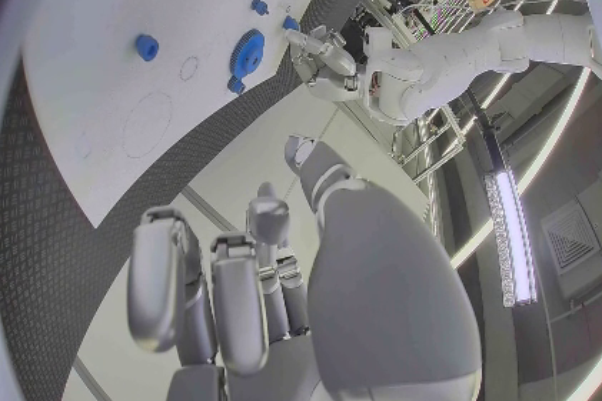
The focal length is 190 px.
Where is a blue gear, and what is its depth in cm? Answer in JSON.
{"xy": [246, 54], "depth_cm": 21.6}
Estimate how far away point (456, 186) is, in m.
2.422
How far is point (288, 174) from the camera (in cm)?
116.8
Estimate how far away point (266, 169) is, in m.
1.098
